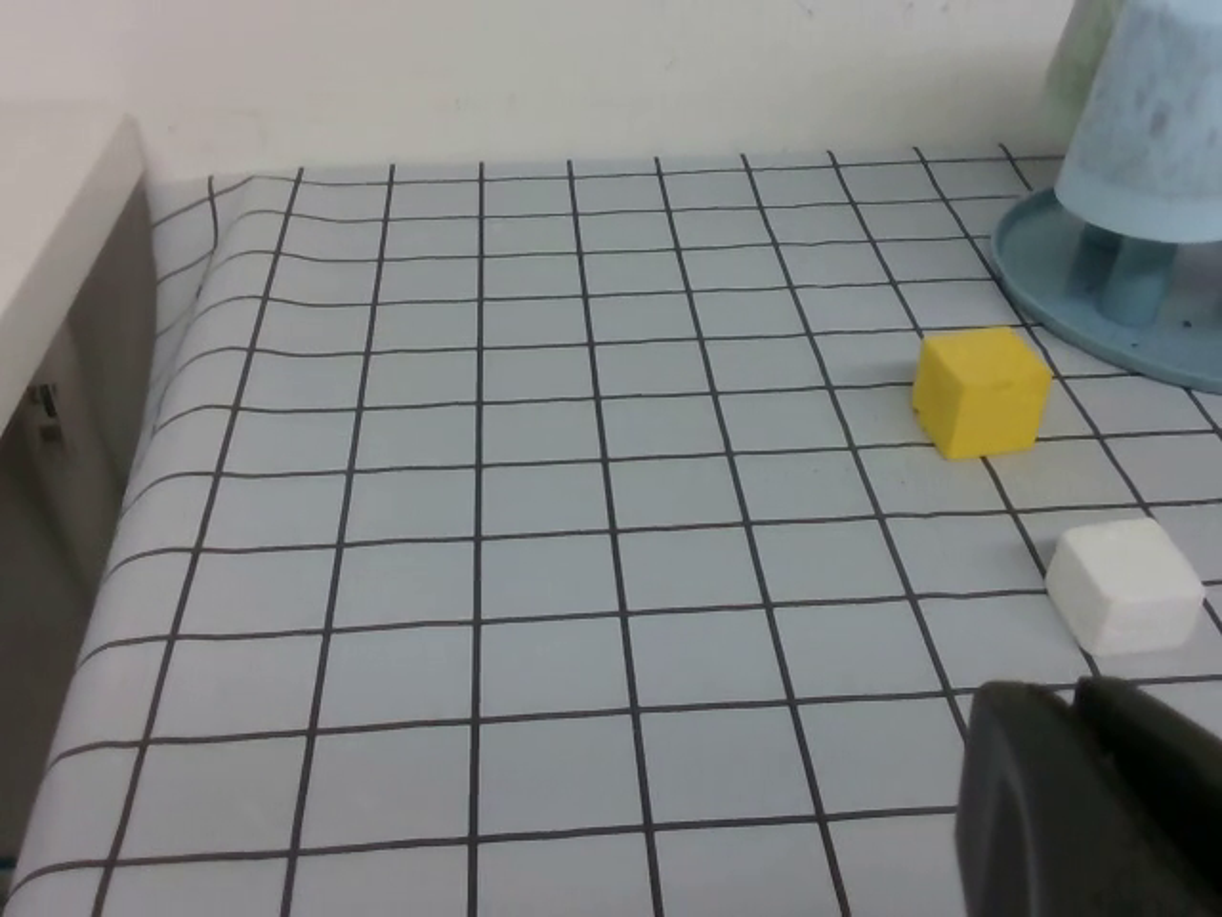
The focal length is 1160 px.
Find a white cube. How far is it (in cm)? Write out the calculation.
Position in the image: (1127, 587)
Edges: (1117, 520), (1132, 653)
Size in the image = sqrt((1132 - 1117)**2 + (653 - 520)**2) = 134 px
Actual size ~ 4.6 cm
Distance = focal length * actual size / size in the image = 1160 * 4.6 / 134 = 39.8 cm
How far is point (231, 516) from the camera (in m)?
0.449
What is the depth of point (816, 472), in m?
0.474
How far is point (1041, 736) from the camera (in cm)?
10.2
